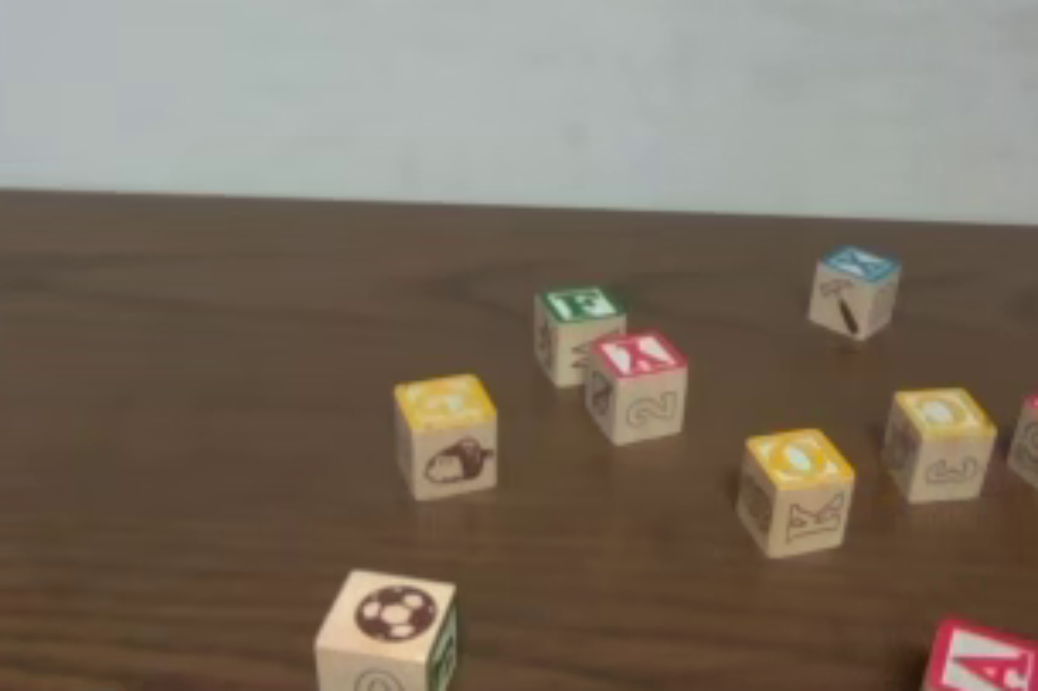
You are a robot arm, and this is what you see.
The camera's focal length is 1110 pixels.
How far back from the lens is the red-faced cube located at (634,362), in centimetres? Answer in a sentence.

Measured from the camera, the red-faced cube located at (634,362) is 42.1 centimeters away.

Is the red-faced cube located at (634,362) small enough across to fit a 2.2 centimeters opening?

nope

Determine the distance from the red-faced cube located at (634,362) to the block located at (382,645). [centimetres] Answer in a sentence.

The distance separating the red-faced cube located at (634,362) and the block located at (382,645) is roughly 16.5 centimeters.

